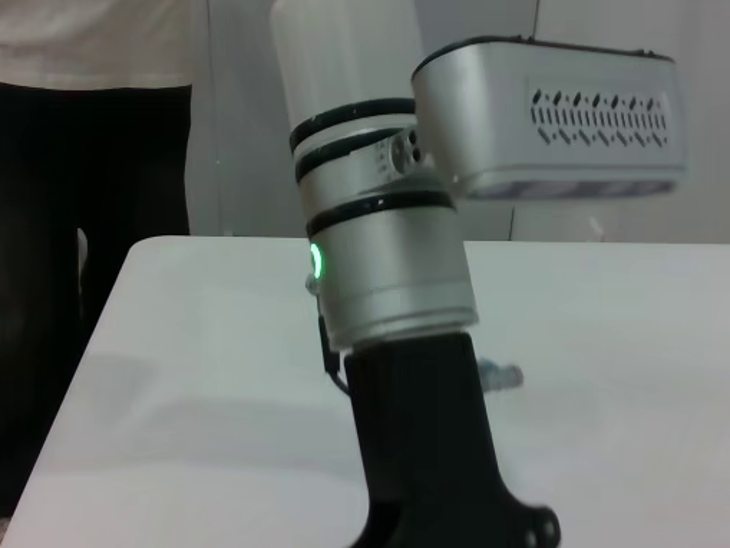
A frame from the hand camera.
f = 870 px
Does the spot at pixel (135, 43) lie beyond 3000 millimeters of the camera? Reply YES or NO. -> NO.
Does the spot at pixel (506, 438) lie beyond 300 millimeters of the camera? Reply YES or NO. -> YES.
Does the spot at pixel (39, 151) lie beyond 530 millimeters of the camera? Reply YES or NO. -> YES.
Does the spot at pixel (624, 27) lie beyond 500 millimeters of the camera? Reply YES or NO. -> YES.
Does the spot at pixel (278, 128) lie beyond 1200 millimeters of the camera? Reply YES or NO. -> YES.
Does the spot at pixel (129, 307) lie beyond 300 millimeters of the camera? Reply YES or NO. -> YES.
